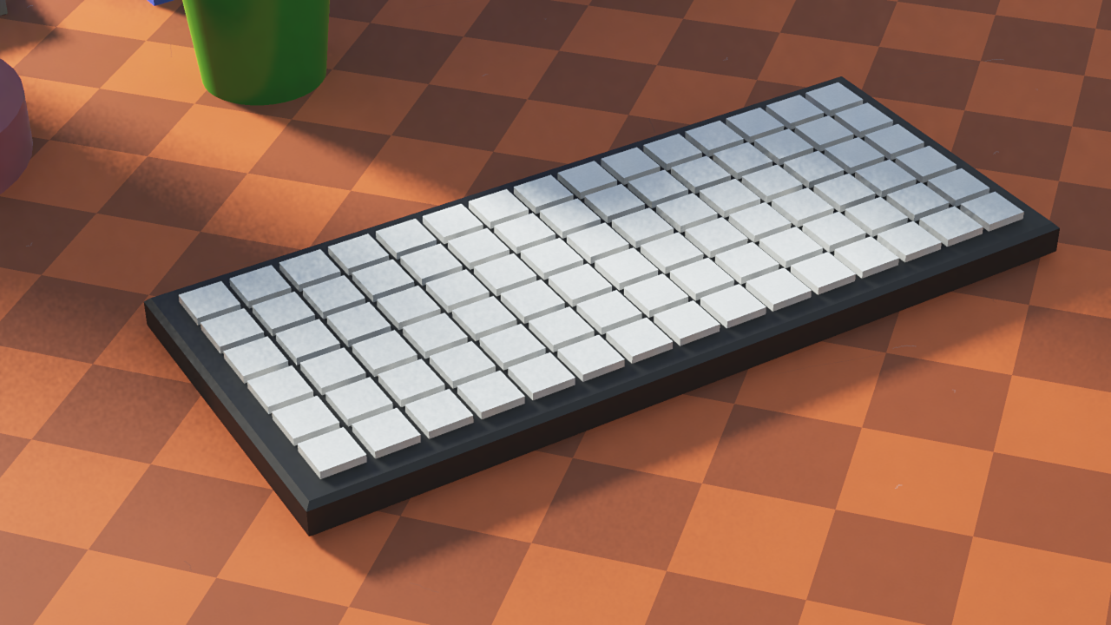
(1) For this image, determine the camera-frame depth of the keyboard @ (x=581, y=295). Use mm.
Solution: 746mm.
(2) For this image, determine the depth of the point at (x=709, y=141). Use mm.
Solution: 828mm.
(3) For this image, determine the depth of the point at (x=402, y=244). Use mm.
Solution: 773mm.
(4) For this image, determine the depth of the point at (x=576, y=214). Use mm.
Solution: 788mm.
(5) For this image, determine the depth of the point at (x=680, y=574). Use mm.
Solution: 657mm.
